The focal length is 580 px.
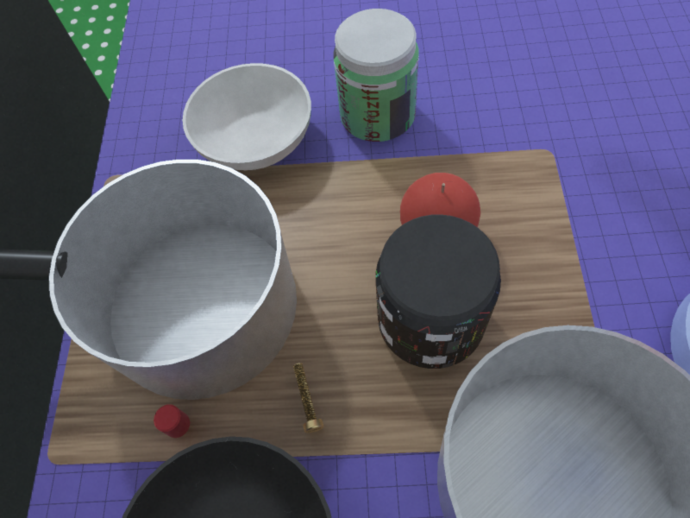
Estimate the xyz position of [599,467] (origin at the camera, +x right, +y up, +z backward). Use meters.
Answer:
(0.184, -0.150, -0.419)

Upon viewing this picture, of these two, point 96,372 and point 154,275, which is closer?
point 96,372

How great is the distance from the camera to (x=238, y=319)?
49.3 centimetres

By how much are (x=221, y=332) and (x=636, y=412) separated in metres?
0.327

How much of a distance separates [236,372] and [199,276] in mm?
112

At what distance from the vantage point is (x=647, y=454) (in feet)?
1.379

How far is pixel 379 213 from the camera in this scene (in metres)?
0.537

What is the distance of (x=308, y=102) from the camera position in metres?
0.553

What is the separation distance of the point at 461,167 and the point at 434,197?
0.339ft

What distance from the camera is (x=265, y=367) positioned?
0.475 metres

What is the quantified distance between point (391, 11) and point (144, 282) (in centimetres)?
32.5

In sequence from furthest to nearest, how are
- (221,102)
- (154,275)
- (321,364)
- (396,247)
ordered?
(221,102)
(154,275)
(321,364)
(396,247)

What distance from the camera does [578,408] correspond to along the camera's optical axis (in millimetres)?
439

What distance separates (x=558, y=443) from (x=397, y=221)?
0.227 meters

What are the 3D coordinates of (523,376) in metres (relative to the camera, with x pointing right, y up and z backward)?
(0.139, -0.092, -0.453)

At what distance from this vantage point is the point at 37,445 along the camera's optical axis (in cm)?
87.1

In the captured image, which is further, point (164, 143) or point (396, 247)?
point (164, 143)

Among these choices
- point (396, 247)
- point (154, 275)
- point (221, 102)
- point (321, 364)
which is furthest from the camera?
point (221, 102)

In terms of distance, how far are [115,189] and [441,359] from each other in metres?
0.287

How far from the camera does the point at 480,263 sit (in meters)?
0.393

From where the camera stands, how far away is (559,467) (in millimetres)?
421

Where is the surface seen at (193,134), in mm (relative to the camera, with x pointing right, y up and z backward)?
(-146, 120, -562)
